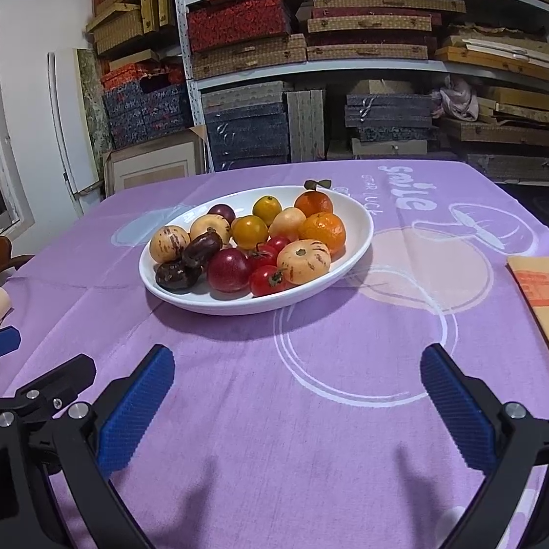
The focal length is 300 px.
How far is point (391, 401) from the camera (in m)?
0.172
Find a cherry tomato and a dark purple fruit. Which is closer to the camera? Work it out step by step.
Cherry tomato: pixel (267, 280), depth ≈ 24.1 cm
Dark purple fruit: pixel (221, 210), depth ≈ 35.9 cm
Depths: 24.1 < 35.9
Closer to the camera: cherry tomato
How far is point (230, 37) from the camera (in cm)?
97.5
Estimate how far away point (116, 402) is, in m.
0.069
